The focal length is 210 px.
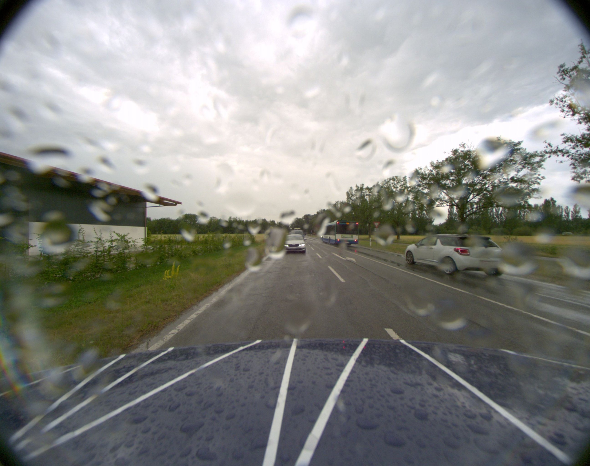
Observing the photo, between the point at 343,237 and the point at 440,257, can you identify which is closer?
the point at 440,257

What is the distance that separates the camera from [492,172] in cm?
2068

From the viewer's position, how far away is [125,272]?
9218mm

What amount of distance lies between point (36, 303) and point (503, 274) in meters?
12.6

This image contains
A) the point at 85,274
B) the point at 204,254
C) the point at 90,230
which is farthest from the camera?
the point at 90,230

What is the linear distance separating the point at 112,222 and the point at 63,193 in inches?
240

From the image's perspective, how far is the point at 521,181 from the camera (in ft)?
60.6

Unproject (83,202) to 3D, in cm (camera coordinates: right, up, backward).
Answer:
(-2386, 363, -2328)

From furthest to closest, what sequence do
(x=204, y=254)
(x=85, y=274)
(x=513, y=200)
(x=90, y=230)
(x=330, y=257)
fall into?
(x=90, y=230) → (x=513, y=200) → (x=204, y=254) → (x=330, y=257) → (x=85, y=274)

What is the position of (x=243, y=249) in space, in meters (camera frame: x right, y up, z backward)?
(-6.30, -1.68, -24.70)

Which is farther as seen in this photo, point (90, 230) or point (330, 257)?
point (90, 230)

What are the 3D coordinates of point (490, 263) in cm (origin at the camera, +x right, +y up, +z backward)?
(535, -78, -570)

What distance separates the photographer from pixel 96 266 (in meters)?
7.88

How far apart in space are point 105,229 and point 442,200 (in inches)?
1620

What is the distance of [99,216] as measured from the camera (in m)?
25.2

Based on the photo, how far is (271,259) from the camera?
12785 millimetres

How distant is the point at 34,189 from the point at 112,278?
20556mm

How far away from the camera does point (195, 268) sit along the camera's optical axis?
467 inches

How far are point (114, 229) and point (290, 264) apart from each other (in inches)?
1129

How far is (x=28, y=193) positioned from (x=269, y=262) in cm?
2392

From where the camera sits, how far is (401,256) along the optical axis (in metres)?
14.5

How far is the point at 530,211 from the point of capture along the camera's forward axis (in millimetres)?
18001
